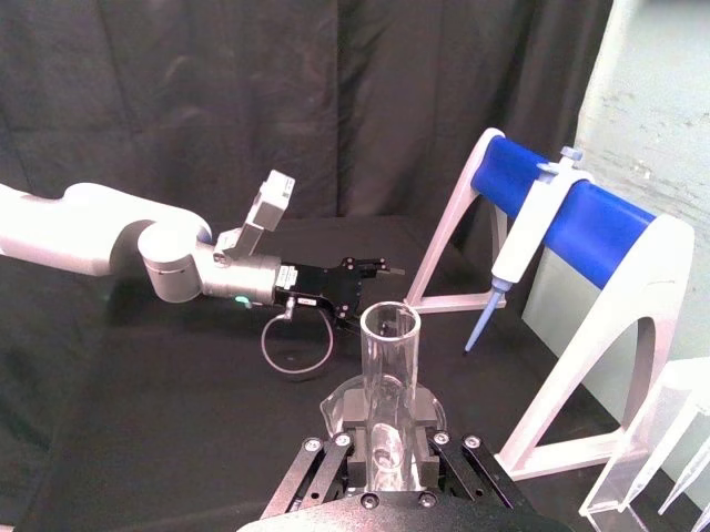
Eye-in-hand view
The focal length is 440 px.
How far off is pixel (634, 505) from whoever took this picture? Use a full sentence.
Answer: Pixel (634, 505) lies at roughly 41.0 cm from the camera.
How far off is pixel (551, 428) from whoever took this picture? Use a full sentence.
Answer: Pixel (551, 428) lies at roughly 50.0 cm from the camera.
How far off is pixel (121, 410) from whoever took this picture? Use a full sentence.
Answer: Pixel (121, 410) lies at roughly 46.9 cm from the camera.
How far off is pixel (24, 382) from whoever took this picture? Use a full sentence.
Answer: Pixel (24, 382) lies at roughly 98.4 cm from the camera.
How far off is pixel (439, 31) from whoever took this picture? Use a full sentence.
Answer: Pixel (439, 31) lies at roughly 79.3 cm from the camera.
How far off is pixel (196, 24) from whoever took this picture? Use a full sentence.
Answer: Pixel (196, 24) lies at roughly 71.1 cm from the camera.
